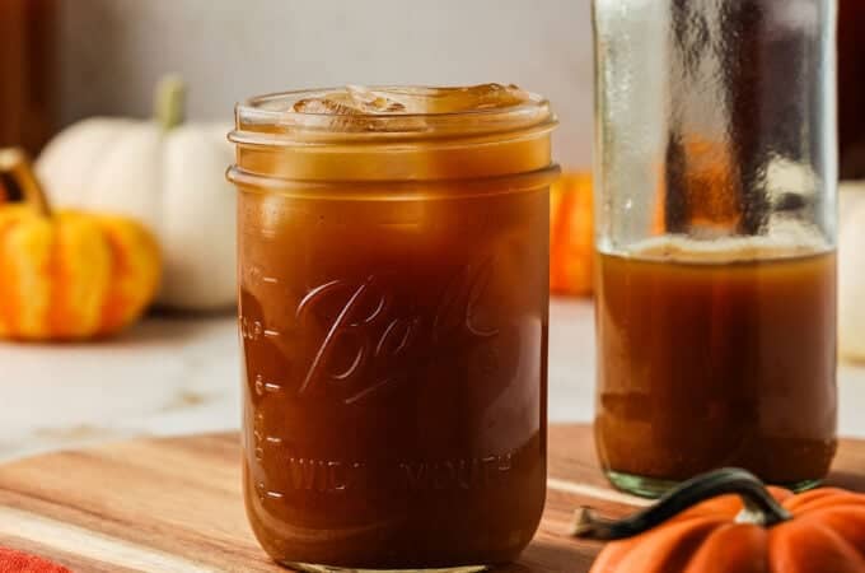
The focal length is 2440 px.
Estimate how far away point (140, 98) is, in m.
1.366
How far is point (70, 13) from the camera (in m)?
1.373
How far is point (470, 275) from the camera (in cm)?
62.8
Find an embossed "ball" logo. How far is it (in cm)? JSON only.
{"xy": [389, 330], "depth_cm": 62.4}
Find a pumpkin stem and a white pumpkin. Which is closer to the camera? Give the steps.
Pumpkin stem: at (683, 502), depth ≈ 55.4 cm
White pumpkin: at (158, 190), depth ≈ 117.2 cm
Depths: 55.4 < 117.2
Closer: pumpkin stem
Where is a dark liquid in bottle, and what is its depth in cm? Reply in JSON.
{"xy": [718, 360], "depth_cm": 70.6}
